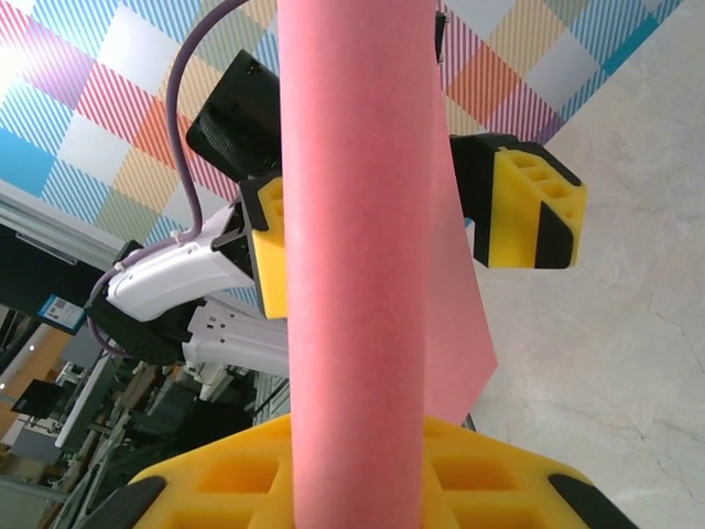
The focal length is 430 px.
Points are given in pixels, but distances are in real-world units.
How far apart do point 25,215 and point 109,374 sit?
314 millimetres

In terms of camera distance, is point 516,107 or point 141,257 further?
point 516,107

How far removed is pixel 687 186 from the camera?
0.43 metres

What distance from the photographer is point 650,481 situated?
0.34 metres

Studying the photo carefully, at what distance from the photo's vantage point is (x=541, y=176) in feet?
0.60

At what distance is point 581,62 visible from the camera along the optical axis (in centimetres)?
65.9

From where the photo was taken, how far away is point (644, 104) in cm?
53.5

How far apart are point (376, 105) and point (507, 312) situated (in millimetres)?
557

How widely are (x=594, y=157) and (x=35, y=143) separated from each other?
0.78m

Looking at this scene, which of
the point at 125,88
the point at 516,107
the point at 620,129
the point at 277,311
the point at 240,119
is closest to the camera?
the point at 277,311

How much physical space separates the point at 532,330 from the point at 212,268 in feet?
1.22

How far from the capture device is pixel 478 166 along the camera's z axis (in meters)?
0.21

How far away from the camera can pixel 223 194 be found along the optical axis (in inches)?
25.59

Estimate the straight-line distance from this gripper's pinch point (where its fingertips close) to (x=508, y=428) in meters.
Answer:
0.44

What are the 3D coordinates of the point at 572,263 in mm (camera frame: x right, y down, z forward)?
(84, -1, 161)

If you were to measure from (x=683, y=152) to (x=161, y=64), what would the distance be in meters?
0.64

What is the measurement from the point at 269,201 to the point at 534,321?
0.44 metres

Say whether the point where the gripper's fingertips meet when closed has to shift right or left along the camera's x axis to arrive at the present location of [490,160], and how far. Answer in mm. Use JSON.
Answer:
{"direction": "right", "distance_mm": 64}

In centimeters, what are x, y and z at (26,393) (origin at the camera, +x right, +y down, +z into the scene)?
(-222.7, 88.9, 297.9)

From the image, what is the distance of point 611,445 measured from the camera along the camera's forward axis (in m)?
0.38

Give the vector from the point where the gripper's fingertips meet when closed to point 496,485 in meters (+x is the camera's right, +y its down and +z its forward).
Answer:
(0.022, -0.001, -0.025)

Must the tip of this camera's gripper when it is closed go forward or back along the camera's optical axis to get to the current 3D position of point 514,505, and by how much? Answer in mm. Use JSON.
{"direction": "back", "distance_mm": 37}

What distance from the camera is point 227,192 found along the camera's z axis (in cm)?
64.9

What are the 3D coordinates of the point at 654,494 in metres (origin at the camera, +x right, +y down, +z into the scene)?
(0.240, 0.178, 0.335)

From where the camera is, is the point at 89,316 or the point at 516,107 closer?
the point at 89,316

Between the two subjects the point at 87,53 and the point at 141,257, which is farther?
the point at 87,53

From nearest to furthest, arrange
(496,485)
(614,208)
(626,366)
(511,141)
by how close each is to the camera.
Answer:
1. (496,485)
2. (511,141)
3. (626,366)
4. (614,208)
